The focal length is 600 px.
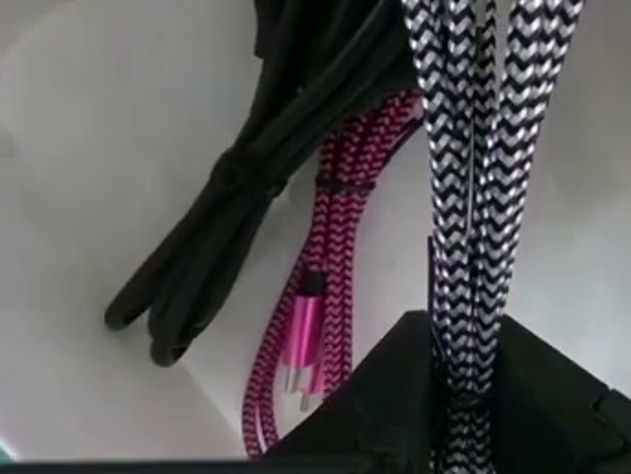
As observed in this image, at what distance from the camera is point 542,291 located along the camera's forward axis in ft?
0.545

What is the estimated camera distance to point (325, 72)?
116 mm

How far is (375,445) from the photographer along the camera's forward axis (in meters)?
0.060

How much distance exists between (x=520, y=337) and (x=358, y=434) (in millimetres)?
38

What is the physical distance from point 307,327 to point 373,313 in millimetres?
24

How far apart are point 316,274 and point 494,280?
0.063 meters

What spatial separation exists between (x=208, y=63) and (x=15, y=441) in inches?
3.63

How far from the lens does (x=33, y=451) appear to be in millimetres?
136

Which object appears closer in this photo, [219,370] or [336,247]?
[336,247]

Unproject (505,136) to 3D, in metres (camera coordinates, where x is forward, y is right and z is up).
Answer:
(0.074, 0.025, 0.013)

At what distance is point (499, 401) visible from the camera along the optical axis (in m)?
0.085

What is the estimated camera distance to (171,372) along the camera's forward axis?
0.558 feet

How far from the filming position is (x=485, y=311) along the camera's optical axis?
82 millimetres

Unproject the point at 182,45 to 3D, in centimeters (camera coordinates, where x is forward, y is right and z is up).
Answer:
(14.3, -3.0, 4.5)

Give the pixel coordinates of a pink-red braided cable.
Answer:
(325, 272)

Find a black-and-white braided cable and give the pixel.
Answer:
(466, 116)

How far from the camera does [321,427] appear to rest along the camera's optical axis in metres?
0.065

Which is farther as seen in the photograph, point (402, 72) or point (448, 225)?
point (402, 72)
